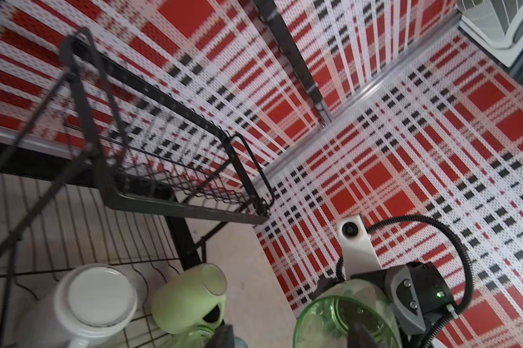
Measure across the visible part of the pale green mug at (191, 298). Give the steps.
Actual size ≈ 12.3 cm
Opposite edges: (151, 303), (225, 294)
Size in the image = √((225 − 151)² + (303 − 294)²) = 75 px
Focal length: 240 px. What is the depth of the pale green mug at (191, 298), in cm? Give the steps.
Depth = focal length × actual size / size in the image = 240 × 12.3 / 75 = 39.4 cm
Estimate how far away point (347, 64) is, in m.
0.700
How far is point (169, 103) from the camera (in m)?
0.372
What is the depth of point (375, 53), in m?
0.721
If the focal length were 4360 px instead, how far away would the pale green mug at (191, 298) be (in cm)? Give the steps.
Depth = focal length × actual size / size in the image = 4360 × 12.3 / 75 = 715.0 cm
